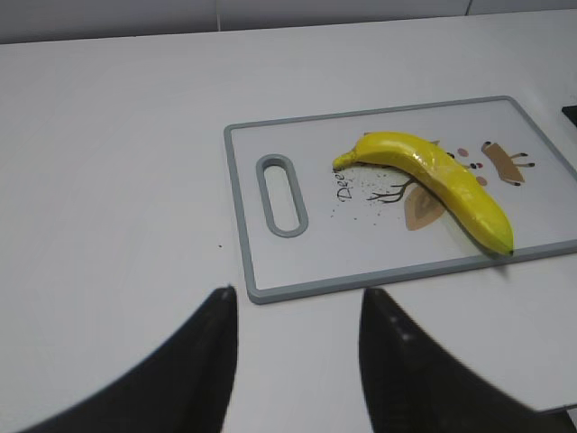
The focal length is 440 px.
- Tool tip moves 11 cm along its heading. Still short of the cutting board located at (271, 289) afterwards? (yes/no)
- yes
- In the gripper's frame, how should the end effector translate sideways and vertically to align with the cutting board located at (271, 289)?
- left by 1.9 cm, down by 12.3 cm
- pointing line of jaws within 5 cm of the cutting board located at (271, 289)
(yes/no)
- no
